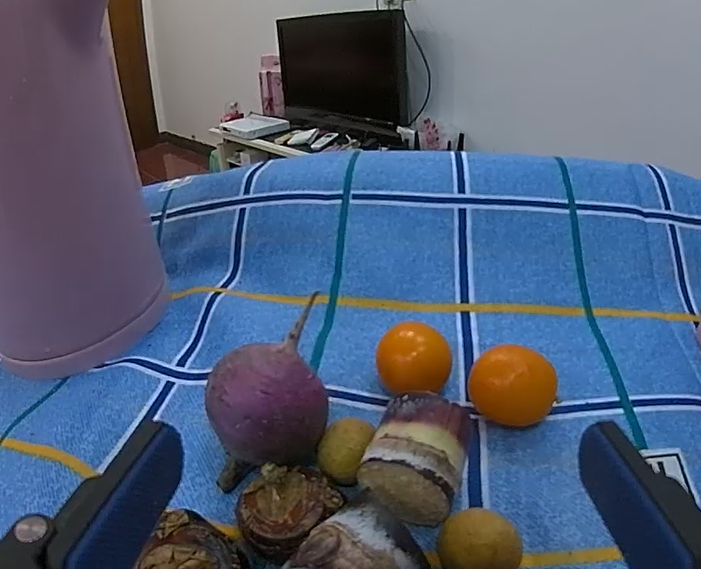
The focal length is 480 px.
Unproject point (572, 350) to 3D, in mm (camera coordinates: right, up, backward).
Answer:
(121, -36, -240)

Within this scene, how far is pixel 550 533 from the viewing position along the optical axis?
0.15 metres

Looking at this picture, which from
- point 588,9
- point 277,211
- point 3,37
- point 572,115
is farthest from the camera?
point 572,115

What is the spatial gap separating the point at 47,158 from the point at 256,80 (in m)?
2.67

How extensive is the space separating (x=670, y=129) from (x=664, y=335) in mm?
1177

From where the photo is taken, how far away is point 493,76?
1.46 m

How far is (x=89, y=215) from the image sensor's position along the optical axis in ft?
0.78

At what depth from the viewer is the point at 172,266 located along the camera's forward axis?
0.35 meters

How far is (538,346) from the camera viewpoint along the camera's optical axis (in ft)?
0.81

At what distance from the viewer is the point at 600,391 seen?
21.1cm

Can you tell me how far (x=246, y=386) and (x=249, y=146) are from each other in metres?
2.19

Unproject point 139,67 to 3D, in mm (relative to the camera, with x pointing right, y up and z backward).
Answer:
(-1952, 1970, -3754)

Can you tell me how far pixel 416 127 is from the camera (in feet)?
5.55

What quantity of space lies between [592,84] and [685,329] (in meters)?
1.25

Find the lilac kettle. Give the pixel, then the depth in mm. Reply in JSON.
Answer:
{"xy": [32, 175], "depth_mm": 205}

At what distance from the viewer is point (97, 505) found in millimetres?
73

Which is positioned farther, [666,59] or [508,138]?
[508,138]
